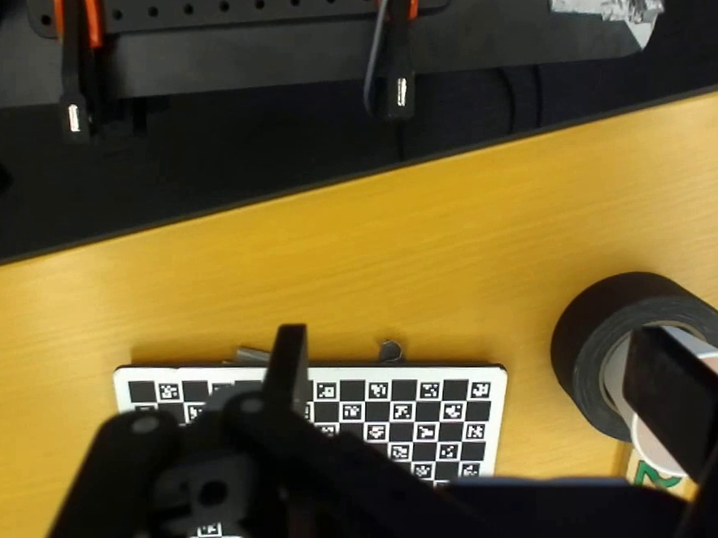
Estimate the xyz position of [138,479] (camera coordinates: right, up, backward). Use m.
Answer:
(-0.034, -0.033, -0.093)

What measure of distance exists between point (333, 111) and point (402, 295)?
34.17 inches

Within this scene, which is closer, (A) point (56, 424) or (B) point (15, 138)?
(A) point (56, 424)

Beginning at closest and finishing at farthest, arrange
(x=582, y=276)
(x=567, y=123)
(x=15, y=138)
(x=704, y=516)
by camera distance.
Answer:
(x=704, y=516) < (x=567, y=123) < (x=582, y=276) < (x=15, y=138)

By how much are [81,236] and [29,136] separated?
0.760ft

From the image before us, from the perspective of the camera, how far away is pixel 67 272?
0.443 meters

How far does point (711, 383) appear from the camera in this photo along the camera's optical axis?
0.127m

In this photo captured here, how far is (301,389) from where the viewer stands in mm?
139

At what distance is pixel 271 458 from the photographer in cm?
10.0

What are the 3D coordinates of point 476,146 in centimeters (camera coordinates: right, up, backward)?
(8.6, 9.0, -43.6)

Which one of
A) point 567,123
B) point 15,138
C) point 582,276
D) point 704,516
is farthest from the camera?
point 15,138

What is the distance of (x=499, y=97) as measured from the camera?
125.0 cm

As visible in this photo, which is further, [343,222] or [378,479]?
[343,222]

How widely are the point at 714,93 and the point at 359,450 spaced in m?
0.440

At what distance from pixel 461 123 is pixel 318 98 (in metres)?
0.306

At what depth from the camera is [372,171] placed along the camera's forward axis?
0.435 meters

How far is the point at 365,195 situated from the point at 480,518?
365 mm

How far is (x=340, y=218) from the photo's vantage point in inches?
17.23

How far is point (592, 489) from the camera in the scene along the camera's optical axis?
3.76 inches

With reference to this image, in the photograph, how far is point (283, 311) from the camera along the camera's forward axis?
46.0 centimetres

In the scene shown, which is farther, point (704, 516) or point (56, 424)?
point (56, 424)

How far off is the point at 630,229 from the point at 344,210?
0.216m

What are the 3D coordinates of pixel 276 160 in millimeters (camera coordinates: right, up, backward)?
(-177, 234, -1280)
